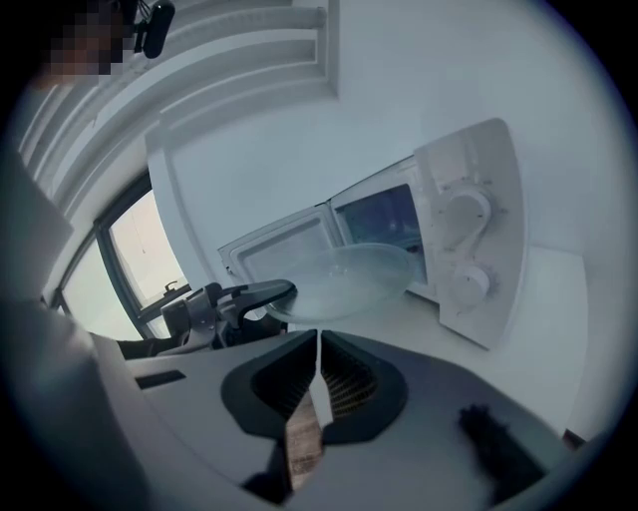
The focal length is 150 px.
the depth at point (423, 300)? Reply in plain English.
Point (423, 300) has a depth from the camera of 0.256 meters.
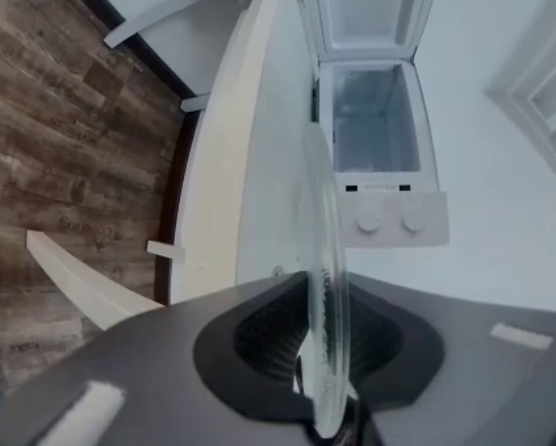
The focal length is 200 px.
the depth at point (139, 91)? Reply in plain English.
Point (139, 91) has a depth from the camera of 0.649 meters.
